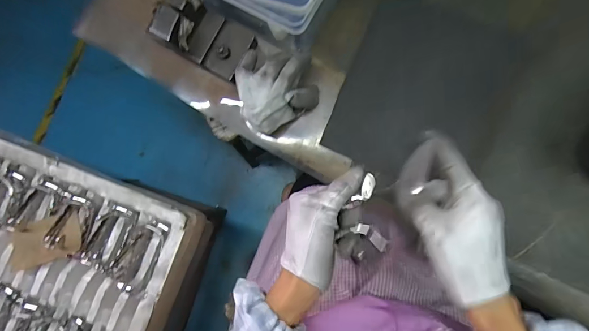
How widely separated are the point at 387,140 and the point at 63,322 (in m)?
0.57

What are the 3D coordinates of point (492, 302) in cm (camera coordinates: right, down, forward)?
(15.5, 10.8, 27.9)

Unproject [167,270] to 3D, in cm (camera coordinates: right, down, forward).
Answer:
(-19.3, 15.9, 54.5)

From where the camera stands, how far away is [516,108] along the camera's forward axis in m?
0.40

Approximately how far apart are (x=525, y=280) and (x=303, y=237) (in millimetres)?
272

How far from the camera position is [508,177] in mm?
400

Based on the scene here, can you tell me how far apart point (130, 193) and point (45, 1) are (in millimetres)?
1600

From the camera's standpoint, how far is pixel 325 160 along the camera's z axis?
435 mm

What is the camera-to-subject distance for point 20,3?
5.266ft

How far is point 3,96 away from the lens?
1534 millimetres

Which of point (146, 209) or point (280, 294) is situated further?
point (146, 209)

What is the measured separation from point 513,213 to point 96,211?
2.018 ft

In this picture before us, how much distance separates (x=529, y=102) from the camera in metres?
0.40

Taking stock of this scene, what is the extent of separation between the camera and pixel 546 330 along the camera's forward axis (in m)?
0.28

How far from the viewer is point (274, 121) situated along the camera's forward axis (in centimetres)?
40.9

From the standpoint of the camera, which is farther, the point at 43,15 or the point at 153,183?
the point at 43,15

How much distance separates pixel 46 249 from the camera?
0.57m

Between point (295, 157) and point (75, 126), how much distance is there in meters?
1.21

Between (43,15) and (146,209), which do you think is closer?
(146,209)

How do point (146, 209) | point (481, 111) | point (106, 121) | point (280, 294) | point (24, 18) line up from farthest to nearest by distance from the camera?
point (24, 18) > point (106, 121) > point (146, 209) > point (481, 111) > point (280, 294)

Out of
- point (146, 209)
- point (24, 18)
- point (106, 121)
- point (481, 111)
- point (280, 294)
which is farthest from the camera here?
point (24, 18)

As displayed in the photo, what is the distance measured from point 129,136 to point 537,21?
1304 mm

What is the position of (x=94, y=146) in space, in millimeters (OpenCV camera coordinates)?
(-752, -70, 1350)
